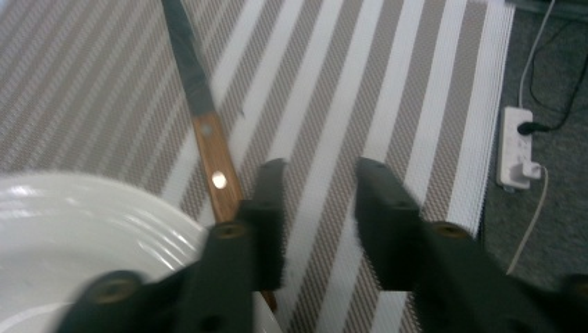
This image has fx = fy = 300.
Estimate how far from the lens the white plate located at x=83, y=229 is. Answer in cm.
11.6 centimetres
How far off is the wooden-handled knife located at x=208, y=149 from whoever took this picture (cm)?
14.6 centimetres
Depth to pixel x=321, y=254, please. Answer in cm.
13.9 centimetres
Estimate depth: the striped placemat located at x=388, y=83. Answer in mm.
161 millimetres
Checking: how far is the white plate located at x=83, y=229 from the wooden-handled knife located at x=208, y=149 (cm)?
6.0 centimetres
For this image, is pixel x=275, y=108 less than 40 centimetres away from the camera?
yes
